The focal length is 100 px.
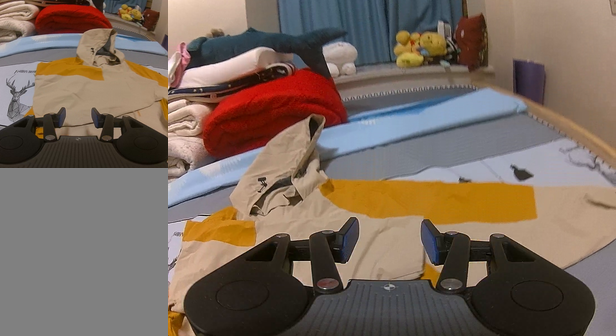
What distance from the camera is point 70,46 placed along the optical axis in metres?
0.535

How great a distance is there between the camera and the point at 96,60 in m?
0.442

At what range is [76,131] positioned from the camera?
0.760 feet

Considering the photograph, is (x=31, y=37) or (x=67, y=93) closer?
(x=67, y=93)

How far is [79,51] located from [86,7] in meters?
0.416

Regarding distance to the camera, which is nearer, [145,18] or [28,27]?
[28,27]

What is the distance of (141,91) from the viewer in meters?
0.363

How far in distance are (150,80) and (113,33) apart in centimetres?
34.9

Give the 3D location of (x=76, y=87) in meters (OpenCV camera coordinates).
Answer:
(-0.026, 0.012, 0.323)

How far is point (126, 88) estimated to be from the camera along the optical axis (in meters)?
0.361

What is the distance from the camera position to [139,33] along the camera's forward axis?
1082 mm

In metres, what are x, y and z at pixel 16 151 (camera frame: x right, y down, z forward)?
(-0.040, 0.040, 0.036)

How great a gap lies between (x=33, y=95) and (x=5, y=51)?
0.465m

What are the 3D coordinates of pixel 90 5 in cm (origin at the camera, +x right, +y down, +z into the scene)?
(6.7, -65.3, 59.0)

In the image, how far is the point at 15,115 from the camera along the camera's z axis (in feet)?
0.779

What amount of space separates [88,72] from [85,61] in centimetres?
6.2

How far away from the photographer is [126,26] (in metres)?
1.026

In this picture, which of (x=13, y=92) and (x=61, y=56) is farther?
(x=61, y=56)

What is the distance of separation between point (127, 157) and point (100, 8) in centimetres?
94.6

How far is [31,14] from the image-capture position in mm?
468

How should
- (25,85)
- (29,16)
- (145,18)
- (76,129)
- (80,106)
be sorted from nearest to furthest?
(76,129), (80,106), (25,85), (29,16), (145,18)

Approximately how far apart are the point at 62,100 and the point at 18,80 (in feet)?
0.742

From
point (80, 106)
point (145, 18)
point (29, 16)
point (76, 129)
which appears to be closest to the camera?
point (76, 129)
